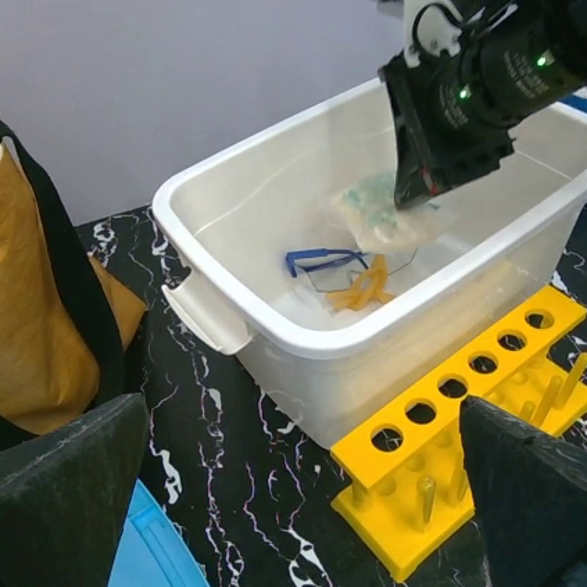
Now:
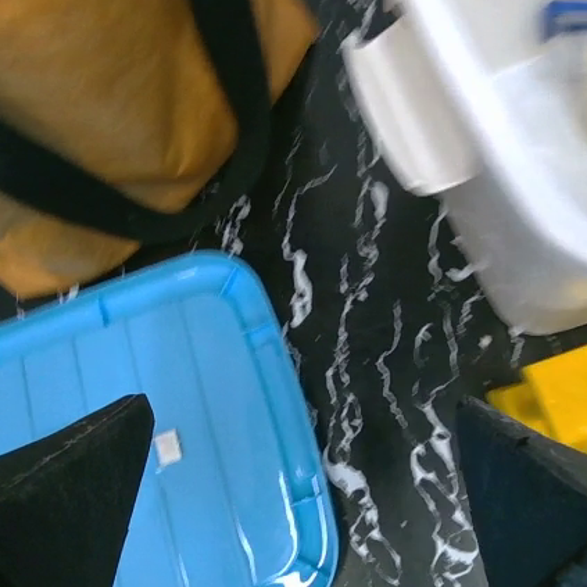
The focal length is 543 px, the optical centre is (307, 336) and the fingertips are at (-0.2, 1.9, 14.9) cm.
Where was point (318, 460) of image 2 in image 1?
out of view
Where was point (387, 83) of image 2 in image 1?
[191, 303]
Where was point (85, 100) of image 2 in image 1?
out of view
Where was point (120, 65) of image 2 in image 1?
[18, 323]
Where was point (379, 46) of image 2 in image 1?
[183, 287]
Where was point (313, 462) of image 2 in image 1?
out of view
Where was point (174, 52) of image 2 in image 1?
[49, 318]
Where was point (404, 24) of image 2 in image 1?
[194, 270]
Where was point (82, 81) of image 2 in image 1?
out of view
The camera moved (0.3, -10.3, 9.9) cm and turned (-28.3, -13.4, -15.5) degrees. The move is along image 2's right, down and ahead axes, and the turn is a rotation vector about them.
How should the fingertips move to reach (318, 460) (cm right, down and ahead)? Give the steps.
Match in image 1: out of view, so can't triangulate
Estimated depth ≈ 32.8 cm
Right of the camera = (x - centre x) × depth / focal length = (318 - 307) × 32.8 / 543 = 0.7 cm
Down from the camera = (y - centre y) × depth / focal length = (460 - 336) × 32.8 / 543 = 7.5 cm
From the fingertips = (right, down, depth) - fingertips = (0.7, 7.5, 32.8) - (-0.2, 1.9, 14.9) = (0.9, 5.6, 17.9) cm
If I closed now, would that point be between the fingertips? no
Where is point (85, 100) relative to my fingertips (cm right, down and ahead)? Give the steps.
Match in image 1: out of view, so can't triangulate
Estimated depth ≈ 22.8 cm
Right of the camera = (x - centre x) × depth / focal length = (85 - 307) × 22.8 / 543 = -9.3 cm
Down from the camera = (y - centre y) × depth / focal length = (100 - 336) × 22.8 / 543 = -9.9 cm
From the fingertips = (right, down, depth) - fingertips = (-9.3, -9.9, 22.8) - (-0.2, 1.9, 14.9) = (-9.1, -11.8, 7.9) cm
If I closed now, would that point be between the fingertips? no
